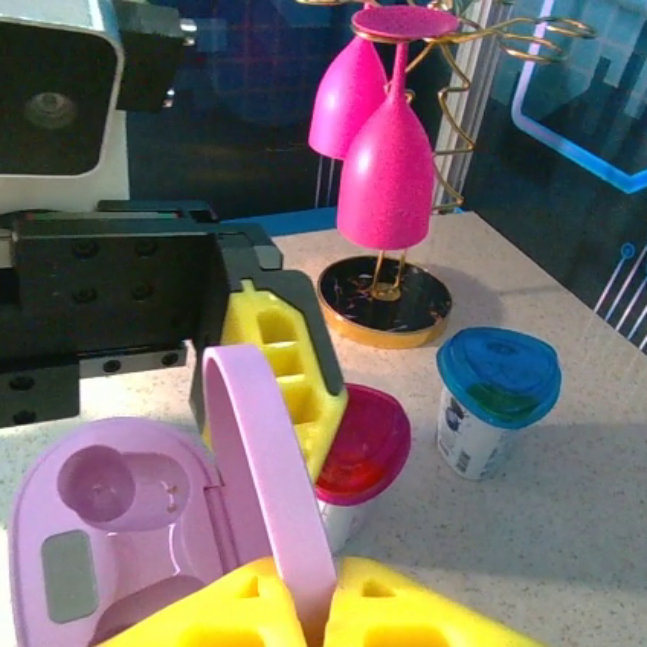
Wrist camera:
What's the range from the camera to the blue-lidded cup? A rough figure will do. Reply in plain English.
Close to 47 cm.
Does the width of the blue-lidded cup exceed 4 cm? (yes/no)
yes
